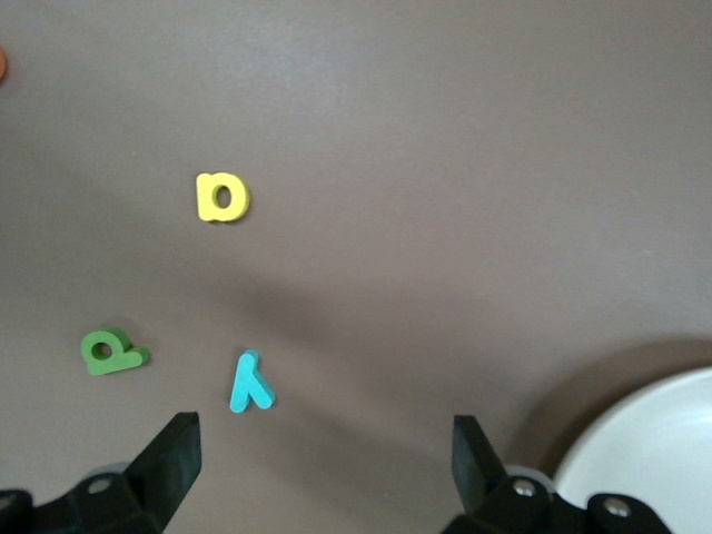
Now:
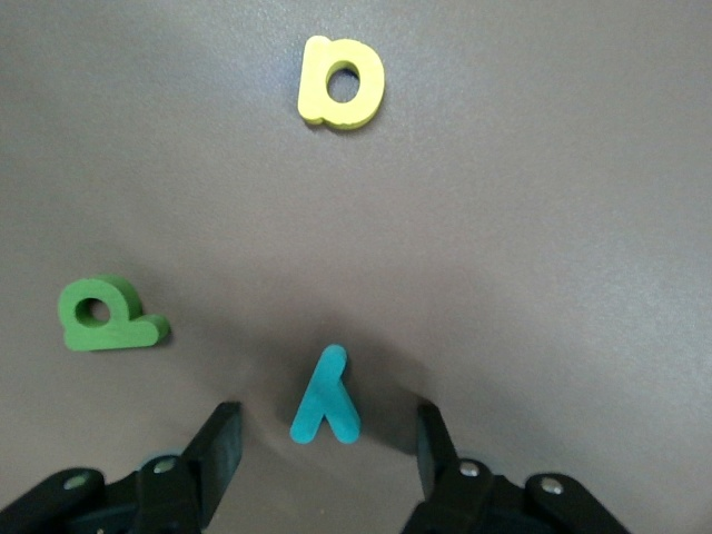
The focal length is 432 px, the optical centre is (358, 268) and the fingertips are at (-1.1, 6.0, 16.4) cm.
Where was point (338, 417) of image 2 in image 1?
[257, 393]
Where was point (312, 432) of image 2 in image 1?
[243, 405]
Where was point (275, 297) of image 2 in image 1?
[209, 324]
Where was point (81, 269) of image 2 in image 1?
[91, 325]
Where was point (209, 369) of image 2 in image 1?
[177, 376]
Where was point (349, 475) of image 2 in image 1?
[274, 428]
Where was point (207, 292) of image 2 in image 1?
[168, 327]
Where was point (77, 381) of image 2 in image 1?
[99, 394]
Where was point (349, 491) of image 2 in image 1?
[276, 438]
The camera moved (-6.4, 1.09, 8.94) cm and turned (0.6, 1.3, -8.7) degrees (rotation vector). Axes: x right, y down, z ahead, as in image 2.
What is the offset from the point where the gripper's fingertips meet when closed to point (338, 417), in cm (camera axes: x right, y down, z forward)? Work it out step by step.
In image 1: (257, 393)
Lens distortion: small
With the camera's turn undone = (257, 393) rotated by (-0.6, -1.3, 8.7) degrees = (228, 381)
Parallax in x = 228 - 338 = -110 px
Pixels from centre = 228 - 358 = -130 px
Depth = (focal length * move right - pixels from centre * move ahead) / parallax = (432 * (-6.4) - (-130) * 8.94) / (-110) = (-2764.8 - (-1162.2)) / (-110) = -1602.6 / (-110) = 14.6 cm
Right of the camera = (x - centre x) * depth / focal length = (338 - 358) * 14.6 / 432 = -0.7 cm
Down from the camera = (y - centre y) * depth / focal length = (417 - 268) * 14.6 / 432 = 5.0 cm
Offset = (right, down, depth) - fingertips = (-0.7, 5.0, 14.6) - (-1.1, 6.0, 16.4) = (0.4, -1.0, -1.8) cm
Would closing now pinch that exact spot? maybe
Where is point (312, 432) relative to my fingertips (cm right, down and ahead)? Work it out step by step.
In image 1: (243, 405)
Lens distortion: small
With the camera's turn undone = (243, 405) rotated by (-0.6, -1.3, 8.7) degrees = (212, 391)
Parallax in x = 212 - 312 = -100 px
Pixels from centre = 212 - 358 = -146 px
Depth = (focal length * move right - pixels from centre * move ahead) / parallax = (432 * (-6.4) - (-146) * 8.94) / (-100) = (-2764.8 - (-1305.24)) / (-100) = -1459.56 / (-100) = 14.6 cm
Right of the camera = (x - centre x) * depth / focal length = (312 - 358) * 14.6 / 432 = -1.6 cm
Down from the camera = (y - centre y) * depth / focal length = (432 - 268) * 14.6 / 432 = 5.5 cm
Offset = (right, down, depth) - fingertips = (-1.6, 5.5, 14.6) - (-1.1, 6.0, 16.4) = (-0.5, -0.5, -1.8) cm
Would closing now pinch that exact spot? yes
